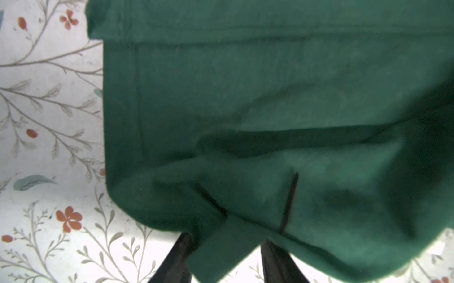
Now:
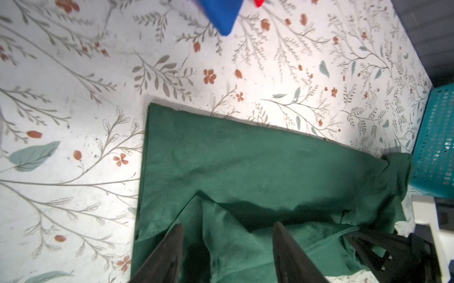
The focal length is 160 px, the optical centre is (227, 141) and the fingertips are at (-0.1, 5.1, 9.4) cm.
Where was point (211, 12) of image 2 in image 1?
out of view
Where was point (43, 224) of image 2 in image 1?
[12, 115]
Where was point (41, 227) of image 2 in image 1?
[11, 119]
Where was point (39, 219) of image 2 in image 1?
[8, 109]
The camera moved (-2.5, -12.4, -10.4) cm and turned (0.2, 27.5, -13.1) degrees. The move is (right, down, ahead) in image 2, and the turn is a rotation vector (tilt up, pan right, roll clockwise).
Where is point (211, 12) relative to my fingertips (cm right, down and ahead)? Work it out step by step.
Same point in image 1: out of view, so can't triangulate
Estimated depth ≈ 14.5 cm
Right of the camera ≈ -1.4 cm
Down from the camera ≈ -11.1 cm
From the fingertips = (right, down, depth) - fingertips = (-1.4, -11.1, 14.5) - (-0.1, 5.1, 9.4) = (-1.3, -16.2, 5.1) cm
If I closed now, would that point be between the fingertips? no
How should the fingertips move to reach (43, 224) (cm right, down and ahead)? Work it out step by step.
Same point in image 1: (12, 115)
Lens distortion: small
Without the rotation = (12, 115) rotated by (-0.2, -27.5, 13.1) degrees = (-669, -144)
Shift in x = -669 - 43 = -712 px
Pixels from centre = -669 - 227 = -896 px
Depth = (focal length * move right - pixels from centre * move ahead) / shift = (160 * (-2.5) - (-896) * (-10.4)) / (-712) = (-400 - 9318.4) / (-712) = -9718.4 / (-712) = 13.6 cm
Right of the camera ≈ -15.7 cm
Down from the camera ≈ 6.6 cm
From the fingertips = (right, down, depth) - fingertips = (-15.7, 6.6, 13.6) - (-0.1, 5.1, 9.4) = (-15.6, 1.5, 4.2) cm
If I closed now, would that point be between the fingertips? no
